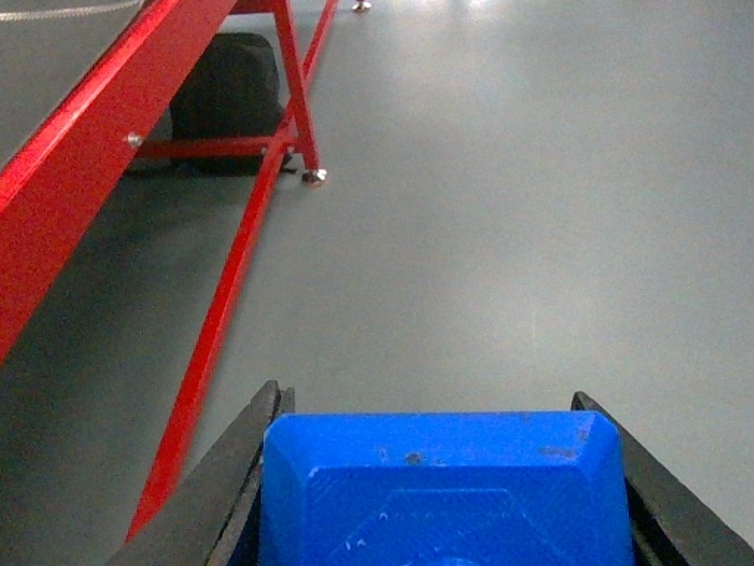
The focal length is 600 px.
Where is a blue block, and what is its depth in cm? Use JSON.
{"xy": [385, 503], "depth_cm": 6.5}
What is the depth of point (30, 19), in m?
0.842
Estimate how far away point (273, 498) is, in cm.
6.6
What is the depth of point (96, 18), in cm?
82.1
